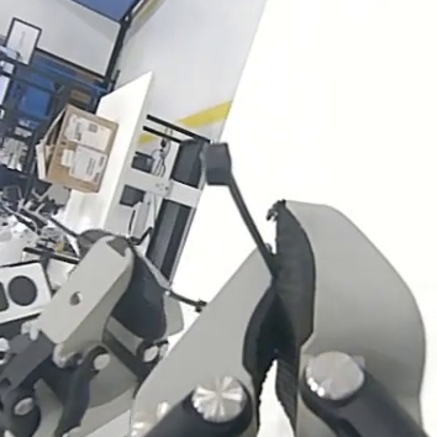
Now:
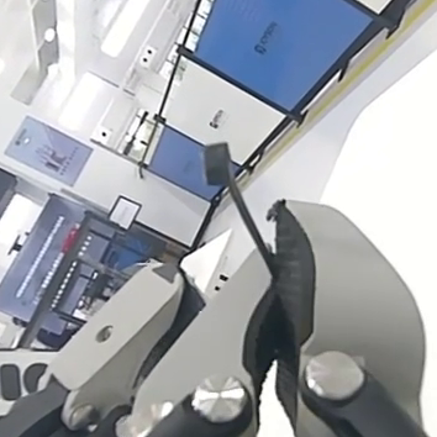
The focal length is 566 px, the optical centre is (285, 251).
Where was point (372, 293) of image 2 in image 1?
moved
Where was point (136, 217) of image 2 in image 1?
[37, 45]
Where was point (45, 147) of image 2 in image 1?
out of view
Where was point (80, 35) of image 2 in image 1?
out of view
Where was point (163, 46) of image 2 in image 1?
out of view
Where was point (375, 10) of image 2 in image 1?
out of view
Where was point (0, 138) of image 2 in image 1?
out of view
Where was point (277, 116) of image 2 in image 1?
out of view
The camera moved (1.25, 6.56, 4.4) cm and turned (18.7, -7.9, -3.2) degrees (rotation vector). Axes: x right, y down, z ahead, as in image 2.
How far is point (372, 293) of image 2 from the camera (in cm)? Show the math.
In image 1: it moved, so can't triangulate
Estimated depth ≈ 10.5 cm
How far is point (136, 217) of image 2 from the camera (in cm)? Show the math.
In image 1: (37, 45)
Lens distortion: too large to triangulate
Estimated depth ≈ 455.0 cm
